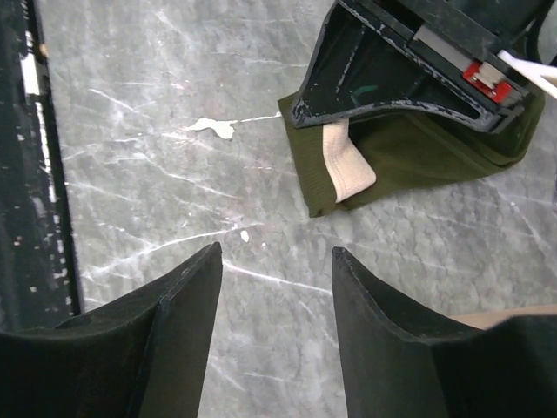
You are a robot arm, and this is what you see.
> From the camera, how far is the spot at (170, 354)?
8.8cm.
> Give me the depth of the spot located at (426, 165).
24.9cm.
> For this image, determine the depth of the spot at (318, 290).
28.1cm.
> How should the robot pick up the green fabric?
Move the black object resting on it first, then pinch an exposed edge of the fabric and lift gently.
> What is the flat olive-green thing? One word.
Cloth
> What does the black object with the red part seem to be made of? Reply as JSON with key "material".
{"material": "plastic"}
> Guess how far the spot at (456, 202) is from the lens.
26.7cm.
